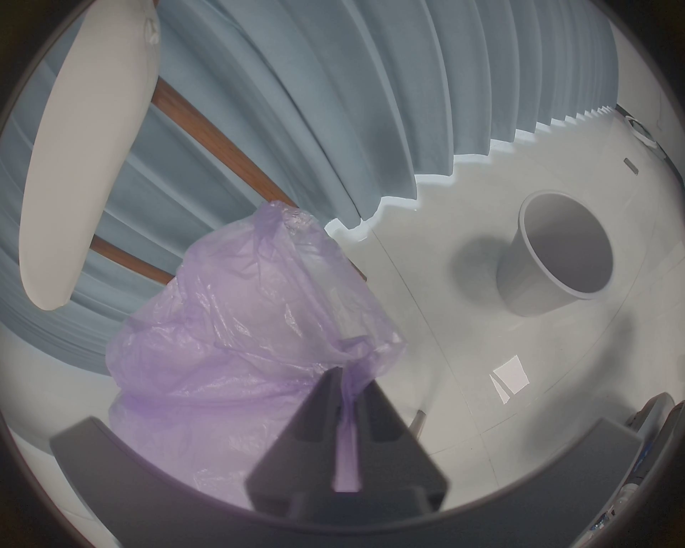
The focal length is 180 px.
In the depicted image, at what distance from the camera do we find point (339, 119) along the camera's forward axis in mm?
385

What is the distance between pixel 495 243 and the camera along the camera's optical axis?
1.499 ft

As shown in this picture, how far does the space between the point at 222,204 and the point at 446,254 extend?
2.291ft

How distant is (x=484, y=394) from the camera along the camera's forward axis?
32.9cm

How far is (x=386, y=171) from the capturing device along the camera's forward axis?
55.8cm

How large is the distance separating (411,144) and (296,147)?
0.403 metres

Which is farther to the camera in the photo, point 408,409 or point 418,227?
point 418,227

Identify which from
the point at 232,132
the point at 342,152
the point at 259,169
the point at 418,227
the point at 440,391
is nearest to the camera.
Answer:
the point at 259,169

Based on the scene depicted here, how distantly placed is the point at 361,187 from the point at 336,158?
139 millimetres

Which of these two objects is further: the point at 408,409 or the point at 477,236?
the point at 477,236

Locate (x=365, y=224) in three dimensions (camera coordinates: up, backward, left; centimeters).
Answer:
(19.3, -69.2, -9.1)

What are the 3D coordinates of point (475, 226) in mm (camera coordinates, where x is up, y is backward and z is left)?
(153, -504, -426)

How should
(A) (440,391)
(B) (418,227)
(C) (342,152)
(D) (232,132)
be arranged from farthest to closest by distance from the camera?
1. (B) (418,227)
2. (C) (342,152)
3. (A) (440,391)
4. (D) (232,132)

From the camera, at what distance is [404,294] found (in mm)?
526

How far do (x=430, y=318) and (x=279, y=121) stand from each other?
0.617 metres

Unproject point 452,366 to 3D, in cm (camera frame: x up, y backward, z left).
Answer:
(-23.2, -39.3, -27.9)

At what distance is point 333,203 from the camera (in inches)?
22.01

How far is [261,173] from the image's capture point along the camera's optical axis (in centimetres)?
23.3

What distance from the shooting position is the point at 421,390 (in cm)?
40.2

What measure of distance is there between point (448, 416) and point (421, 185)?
30.34 inches

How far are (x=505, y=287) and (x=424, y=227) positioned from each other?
313mm

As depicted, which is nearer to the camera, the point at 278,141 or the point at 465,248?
the point at 278,141

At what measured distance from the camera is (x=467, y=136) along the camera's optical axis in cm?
50.8
